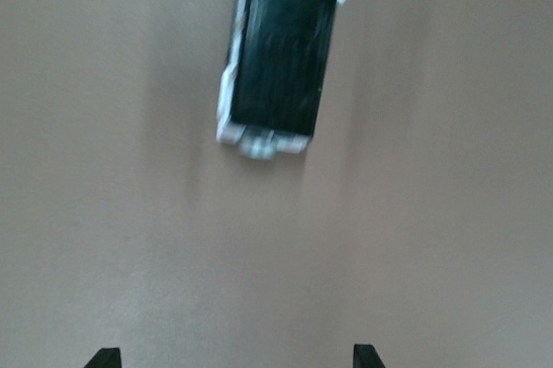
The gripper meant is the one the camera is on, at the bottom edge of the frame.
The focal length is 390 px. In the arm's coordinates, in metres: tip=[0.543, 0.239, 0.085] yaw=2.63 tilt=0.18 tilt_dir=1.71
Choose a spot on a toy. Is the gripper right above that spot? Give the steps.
Toy: at (277, 66)
Spot straight below the gripper: (233, 272)
Gap right in the image ≈ 0.026 m
Gap up in the image ≈ 0.121 m
Image right, in the arm's axes = (cos(yaw), sin(yaw)) = (cos(2.63), sin(2.63)) = (-0.872, 0.490)
Image up, in the arm's axes = (-sin(yaw), cos(yaw)) = (-0.490, -0.872)
Move = gap right · image right + gap up · image up = 0.026 · (-0.872, 0.490) + 0.121 · (-0.490, -0.872) = (-0.082, -0.093) m
Goal = tip + move = (0.543, 0.239) + (-0.082, -0.093) = (0.461, 0.146) m
Length of the move = √((-0.082)² + (-0.093)²) = 0.124 m
Lined up (within 0.02 m)? 0.124 ≥ 0.02, so no
